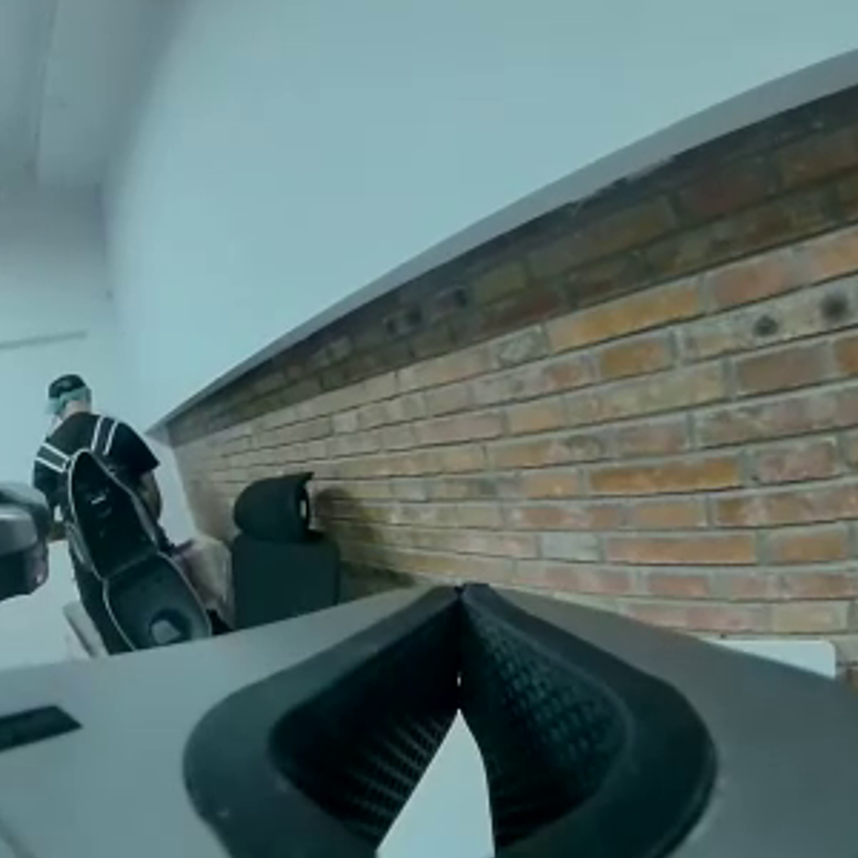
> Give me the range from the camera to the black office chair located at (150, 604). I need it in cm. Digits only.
134.2
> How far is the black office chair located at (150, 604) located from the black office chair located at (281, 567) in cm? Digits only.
88.2
